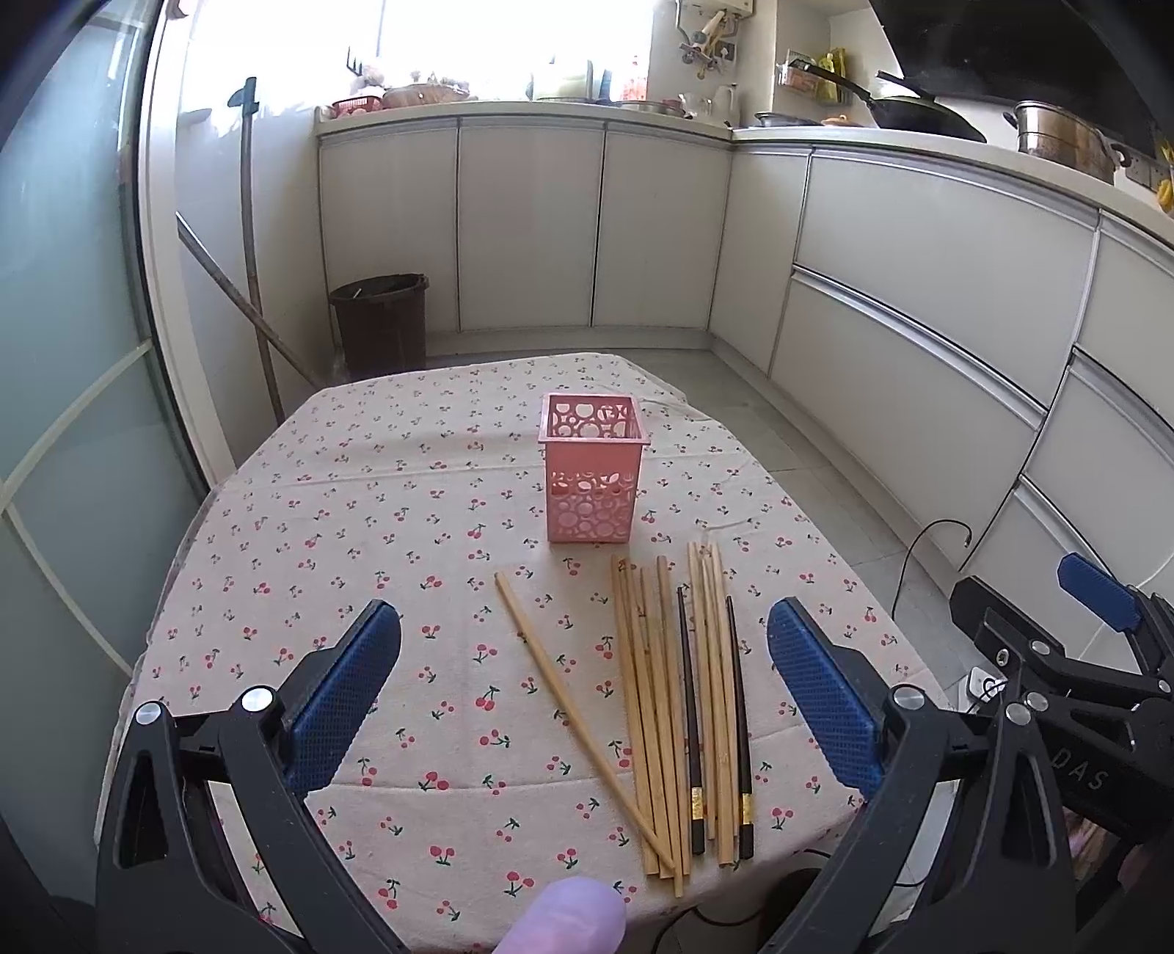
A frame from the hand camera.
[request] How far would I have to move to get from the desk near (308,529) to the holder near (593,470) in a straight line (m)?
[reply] Around 0.265 metres, point to point.
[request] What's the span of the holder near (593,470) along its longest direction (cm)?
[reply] Looks like 12.3 centimetres.
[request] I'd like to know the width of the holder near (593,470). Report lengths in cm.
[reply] My estimate is 7.0 centimetres.
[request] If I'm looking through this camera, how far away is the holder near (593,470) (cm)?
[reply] Roughly 32.7 centimetres.
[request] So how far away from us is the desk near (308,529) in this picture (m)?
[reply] Roughly 0.356 metres.
